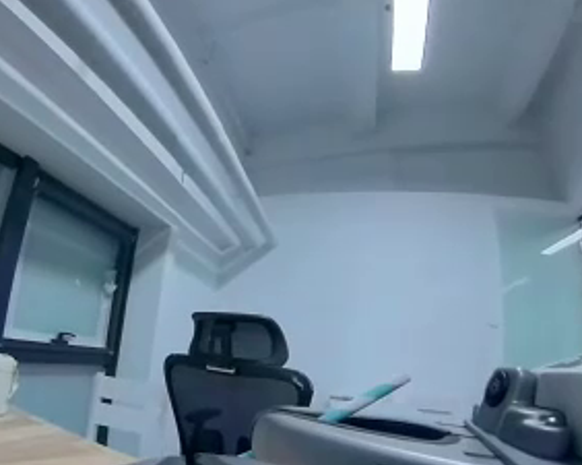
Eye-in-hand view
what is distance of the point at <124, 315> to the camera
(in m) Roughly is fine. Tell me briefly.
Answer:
The camera is 1.7 m from the point at <124, 315>.
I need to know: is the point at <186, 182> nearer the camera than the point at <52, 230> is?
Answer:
No.
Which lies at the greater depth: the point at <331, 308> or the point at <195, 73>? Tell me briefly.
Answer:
That's the point at <331, 308>.
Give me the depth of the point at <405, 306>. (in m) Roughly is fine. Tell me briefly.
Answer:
About 2.5 m.
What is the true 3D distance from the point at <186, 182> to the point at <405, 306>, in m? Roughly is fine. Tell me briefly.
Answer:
I'd say 1.9 m.
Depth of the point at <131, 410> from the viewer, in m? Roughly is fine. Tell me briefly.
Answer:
Looks like 1.0 m.
